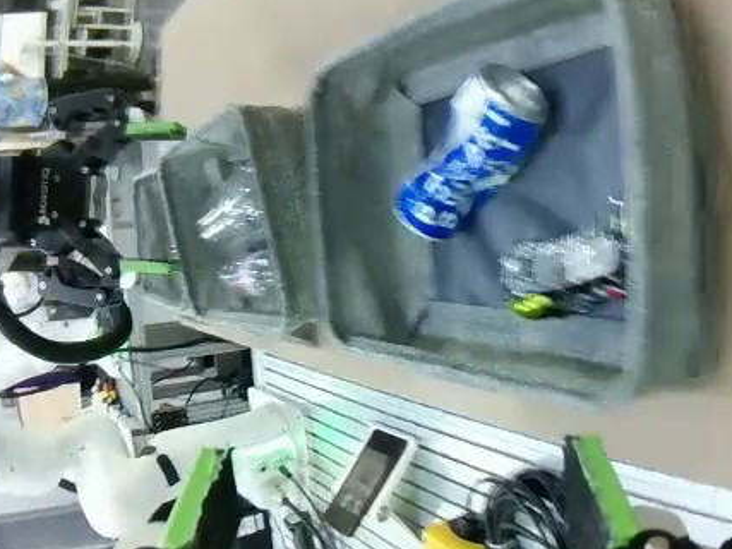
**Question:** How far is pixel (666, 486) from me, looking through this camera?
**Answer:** 46.9 cm.

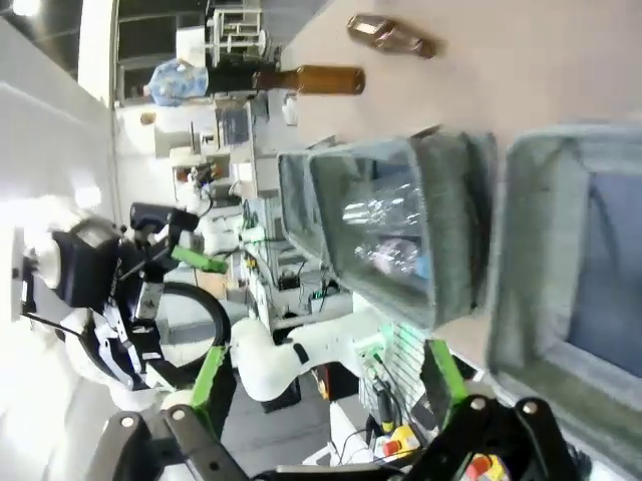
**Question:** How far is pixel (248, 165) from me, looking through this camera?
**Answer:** 215.5 cm.

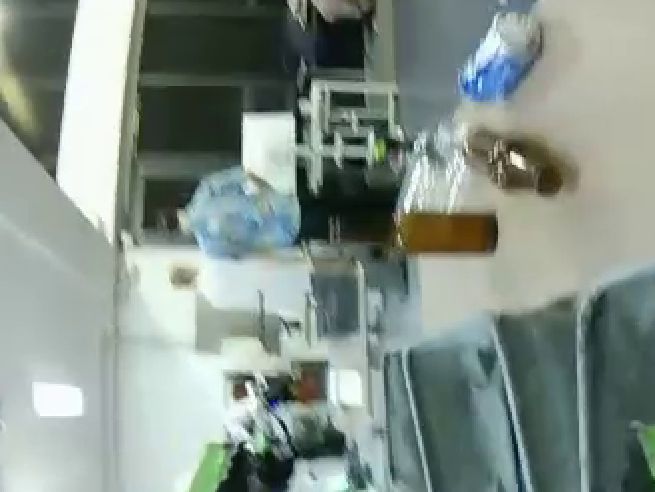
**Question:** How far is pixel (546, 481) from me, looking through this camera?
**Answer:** 46.6 cm.

